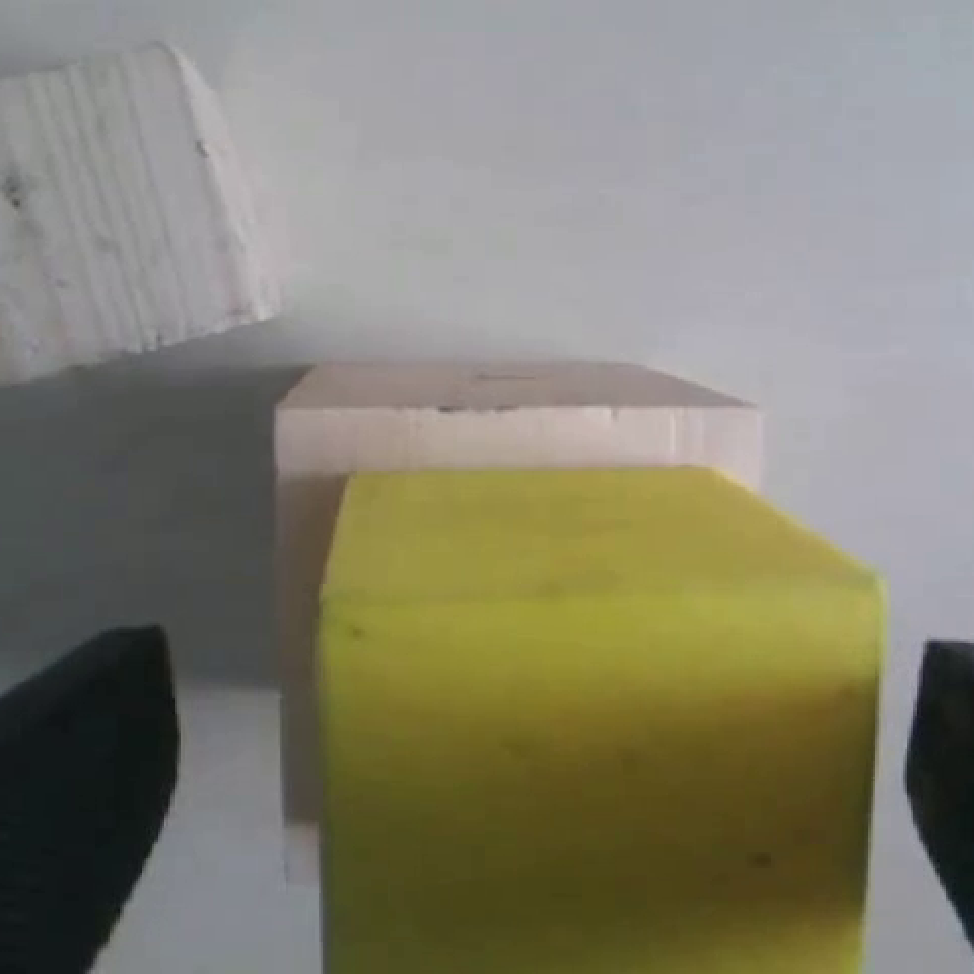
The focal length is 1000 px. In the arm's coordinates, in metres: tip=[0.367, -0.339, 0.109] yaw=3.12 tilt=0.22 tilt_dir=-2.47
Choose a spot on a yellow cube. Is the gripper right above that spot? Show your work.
Yellow cube: pixel (597, 678)
Spot straight below the gripper: (560, 708)
Offset right in the image ≈ 0.001 m
Offset up in the image ≈ 0.012 m
Image right, in the arm's axes = (cos(yaw), sin(yaw)) = (cos(3.12), sin(3.12)) = (-1.000, 0.022)
Image up, in the arm's axes = (-sin(yaw), cos(yaw)) = (-0.022, -1.000)
Move = offset right · image right + offset up · image up = 0.001 · (-1.000, 0.022) + 0.012 · (-0.022, -1.000) = (-0.001, -0.012) m
Goal = tip + move = (0.367, -0.339) + (-0.001, -0.012) = (0.366, -0.351) m
Distance to move = √((-0.001)² + (-0.012)²) = 0.012 m
Lined up (within 0.02 m)? 0.012 < 0.02, so yes
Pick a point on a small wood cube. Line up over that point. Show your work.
Small wood cube: pixel (84, 187)
Spot straight below the gripper: (560, 708)
Offset right in the image ≈ -0.067 m
Offset up in the image ≈ 0.062 m
Image right, in the arm's axes = (cos(yaw), sin(yaw)) = (cos(3.12), sin(3.12)) = (-1.000, 0.022)
Image up, in the arm's axes = (-sin(yaw), cos(yaw)) = (-0.022, -1.000)
Move = offset right · image right + offset up · image up = -0.067 · (-1.000, 0.022) + 0.062 · (-0.022, -1.000) = (0.066, -0.063) m
Goal = tip + move = (0.367, -0.339) + (0.066, -0.063) = (0.433, -0.402) m
Distance to move = √(0.066² + (-0.063)²) = 0.091 m
Already lined up (within 0.02 m)? 0.091 ≥ 0.02, so no
